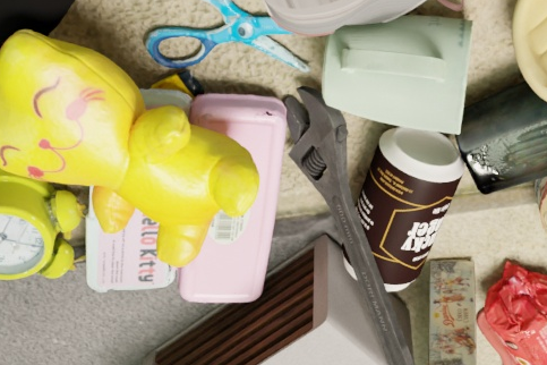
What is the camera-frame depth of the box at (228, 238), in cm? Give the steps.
Edge pixels: (185, 93), (185, 301)
True size across the view ≈ 16.7 cm
Size in pixels = 301 − 93 = 208 px
Focal length ≈ 1040 px
Distance from the camera = focal length × true size / size in pixels = 1040 × 16.7 / 208 = 83.5 cm
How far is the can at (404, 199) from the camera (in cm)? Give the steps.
Edge pixels: (450, 139), (386, 291)
True size across the view ≈ 13.5 cm
Size in pixels = √((450 − 386)² + (291 − 139)²) = 165 px
Distance from the camera = focal length × true size / size in pixels = 1040 × 13.5 / 165 = 85.1 cm
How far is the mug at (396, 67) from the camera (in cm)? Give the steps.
Edge pixels: (321, 74), (467, 74)
True size across the view ≈ 10.6 cm
Size in pixels = 467 − 321 = 146 px
Distance from the camera = focal length × true size / size in pixels = 1040 × 10.6 / 146 = 75.5 cm
